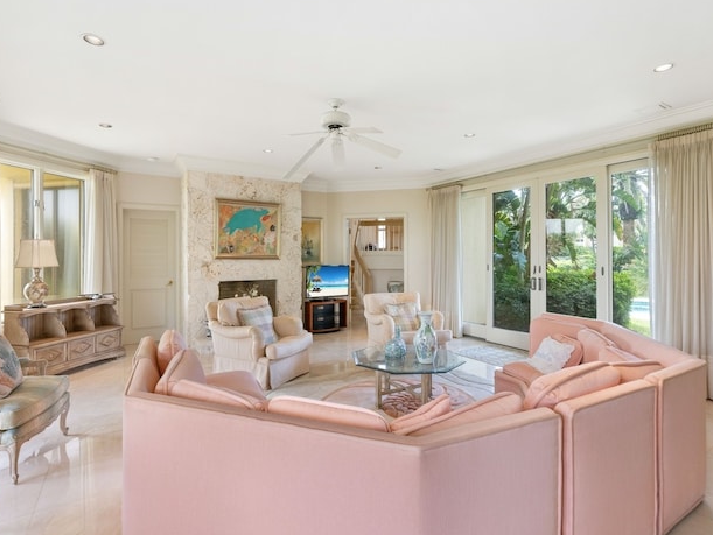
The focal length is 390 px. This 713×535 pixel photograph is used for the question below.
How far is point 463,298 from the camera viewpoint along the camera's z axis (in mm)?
6546

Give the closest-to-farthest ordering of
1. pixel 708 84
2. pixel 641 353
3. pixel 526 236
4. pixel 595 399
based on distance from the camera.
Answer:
pixel 595 399 → pixel 641 353 → pixel 708 84 → pixel 526 236

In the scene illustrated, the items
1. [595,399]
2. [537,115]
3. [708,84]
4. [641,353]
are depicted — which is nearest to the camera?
[595,399]

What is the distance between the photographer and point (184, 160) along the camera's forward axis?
213 inches

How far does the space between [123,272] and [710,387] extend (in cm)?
716

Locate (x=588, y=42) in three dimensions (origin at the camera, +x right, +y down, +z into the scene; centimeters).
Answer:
(150, -145, 251)

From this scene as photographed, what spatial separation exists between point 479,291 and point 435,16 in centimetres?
474

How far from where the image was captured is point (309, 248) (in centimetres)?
742

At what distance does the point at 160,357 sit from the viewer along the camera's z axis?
2184 millimetres

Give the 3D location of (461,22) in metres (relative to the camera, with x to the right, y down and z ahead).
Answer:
(0.62, -1.44, 2.28)

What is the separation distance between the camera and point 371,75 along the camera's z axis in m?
2.95

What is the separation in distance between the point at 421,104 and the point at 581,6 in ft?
5.09

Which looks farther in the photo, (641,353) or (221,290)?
(221,290)

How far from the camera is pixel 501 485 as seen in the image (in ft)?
4.15

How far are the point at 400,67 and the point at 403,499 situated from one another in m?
2.73

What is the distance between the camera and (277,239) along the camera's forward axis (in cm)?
630

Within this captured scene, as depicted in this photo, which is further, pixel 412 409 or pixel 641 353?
pixel 412 409

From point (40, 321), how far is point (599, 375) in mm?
5355

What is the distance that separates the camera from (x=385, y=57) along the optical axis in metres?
2.68

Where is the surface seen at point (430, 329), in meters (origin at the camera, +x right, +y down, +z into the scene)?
(0.63, 0.53, 3.34)

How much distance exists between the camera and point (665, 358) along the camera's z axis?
2168 mm

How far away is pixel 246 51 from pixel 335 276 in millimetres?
4825
